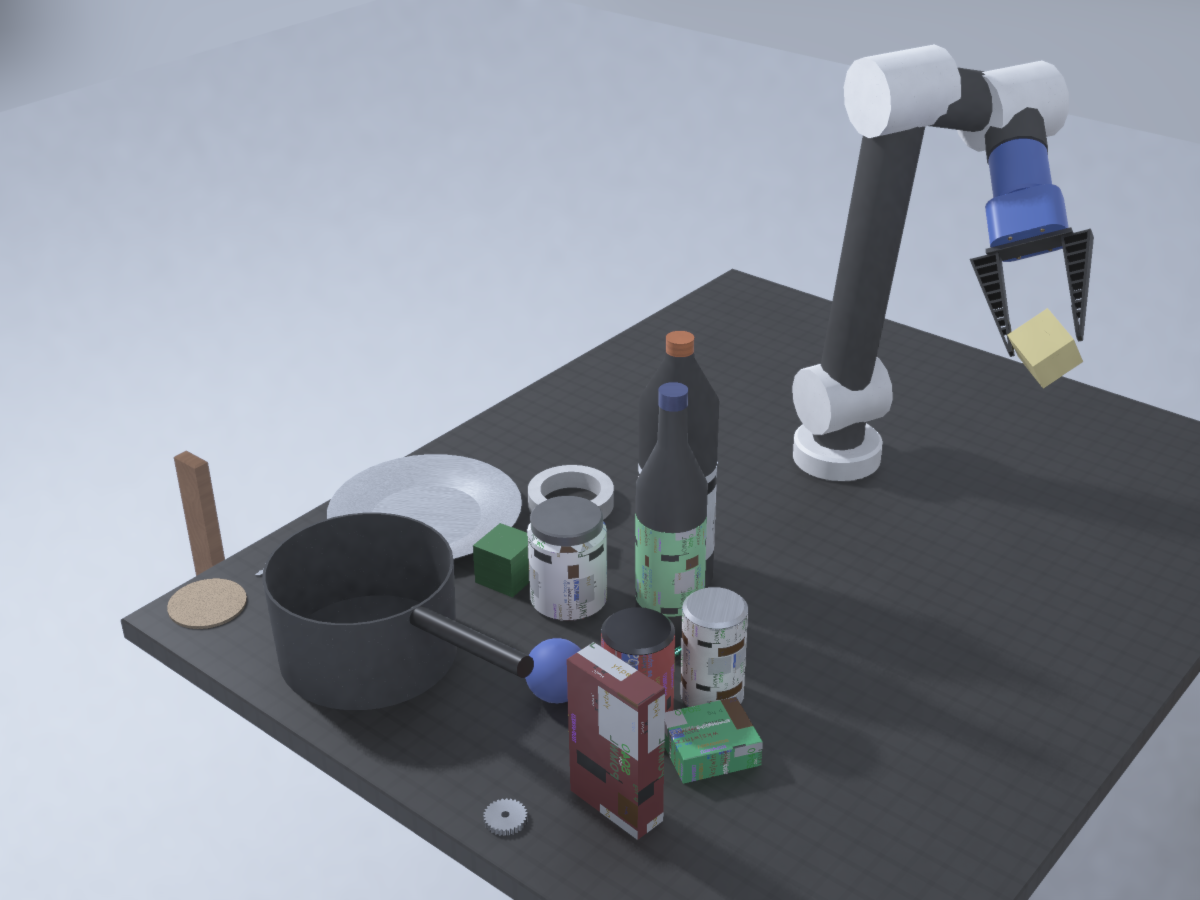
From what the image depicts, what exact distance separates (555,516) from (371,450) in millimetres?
2133

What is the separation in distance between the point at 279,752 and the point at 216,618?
1201mm

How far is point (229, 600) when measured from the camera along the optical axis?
1.73m

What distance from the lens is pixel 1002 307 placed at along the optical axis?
1600mm

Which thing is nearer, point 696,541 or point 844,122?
point 696,541

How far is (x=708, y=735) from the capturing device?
4.874ft

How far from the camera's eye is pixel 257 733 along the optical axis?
2869 millimetres

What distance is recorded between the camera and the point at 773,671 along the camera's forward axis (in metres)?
1.62

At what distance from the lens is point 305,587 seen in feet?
5.51

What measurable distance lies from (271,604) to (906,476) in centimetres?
83.7

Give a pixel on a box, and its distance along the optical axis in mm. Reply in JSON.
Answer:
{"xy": [711, 740], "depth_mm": 1480}

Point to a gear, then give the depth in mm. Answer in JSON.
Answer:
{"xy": [508, 811], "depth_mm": 1436}

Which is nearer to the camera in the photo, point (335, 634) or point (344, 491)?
point (335, 634)

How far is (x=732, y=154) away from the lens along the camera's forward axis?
5406 millimetres

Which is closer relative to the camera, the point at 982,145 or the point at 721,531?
the point at 982,145

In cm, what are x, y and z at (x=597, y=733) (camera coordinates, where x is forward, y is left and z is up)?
(139.1, 0.2, -26.2)

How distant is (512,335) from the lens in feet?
13.91

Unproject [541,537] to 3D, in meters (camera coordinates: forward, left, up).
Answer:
(1.642, 0.064, -0.095)

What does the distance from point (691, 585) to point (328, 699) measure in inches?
15.77
